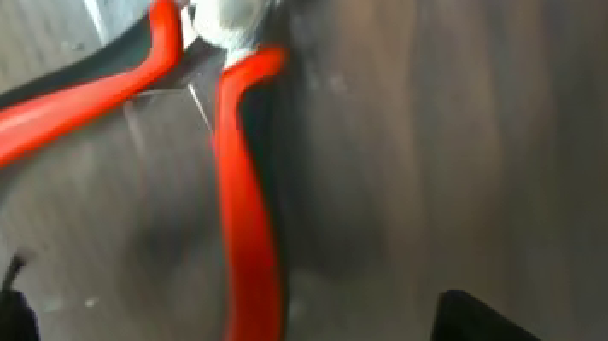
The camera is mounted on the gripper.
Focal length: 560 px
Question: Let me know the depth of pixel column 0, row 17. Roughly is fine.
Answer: 10 cm.

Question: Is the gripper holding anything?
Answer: Nothing that can be seen

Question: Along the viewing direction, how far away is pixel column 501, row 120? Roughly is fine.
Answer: 12 cm.

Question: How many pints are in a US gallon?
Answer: Eight pints

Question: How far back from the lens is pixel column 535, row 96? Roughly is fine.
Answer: 12 cm.

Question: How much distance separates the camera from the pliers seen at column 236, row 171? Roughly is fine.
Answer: 11 cm.

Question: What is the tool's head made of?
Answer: It seems to be made of shiny metal.

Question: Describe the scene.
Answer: A hand tool with red and black handles lies on a dark, greyish-brown surface with a streaky look. Its metal head is cut off at the top of the view. Dark, blurry shapes poke in at the bottom left and bottom right, probably the gripper's fingers.

